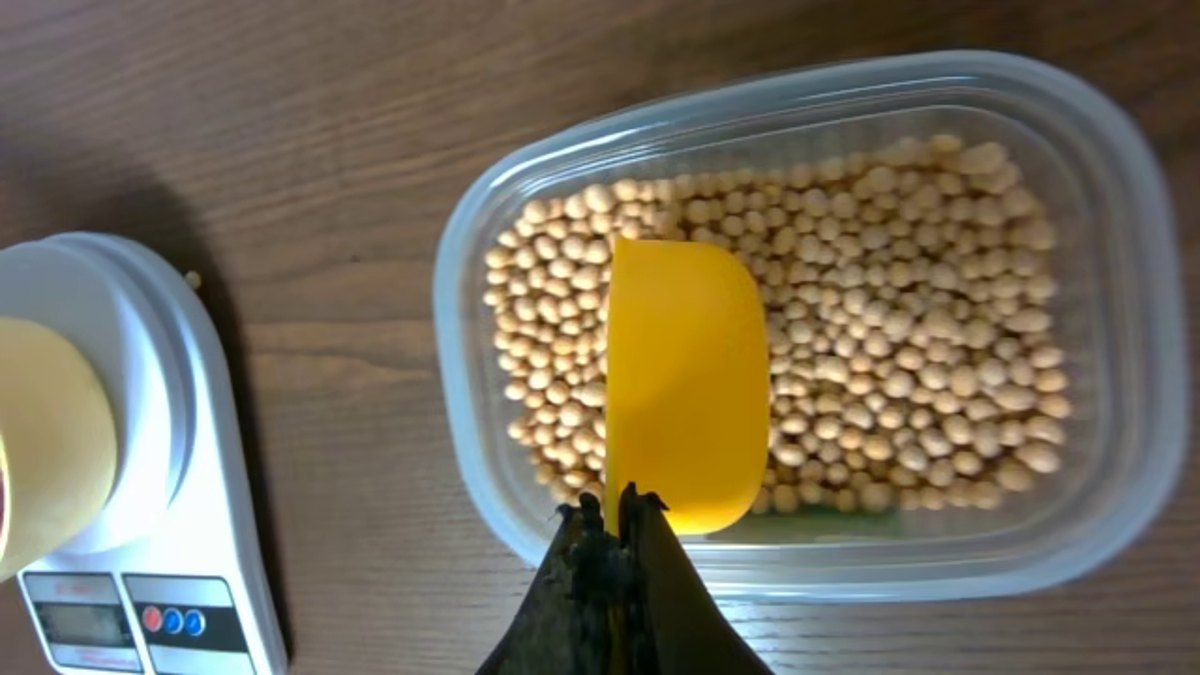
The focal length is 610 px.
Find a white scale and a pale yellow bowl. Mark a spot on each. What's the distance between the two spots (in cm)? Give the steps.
White scale: pixel (147, 593), depth ≈ 28.5 cm
Pale yellow bowl: pixel (57, 413), depth ≈ 22.8 cm
Offset in the image plane ≈ 9.3 cm
Depth offset = 28.5 − 22.8 = 5.7 cm
Distance = √(offset in the image plane² + depth offset²) = √(9.3² + 5.7²) = 10.9 cm
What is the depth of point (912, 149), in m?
0.145
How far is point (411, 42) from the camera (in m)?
0.240
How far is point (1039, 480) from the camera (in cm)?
13.6
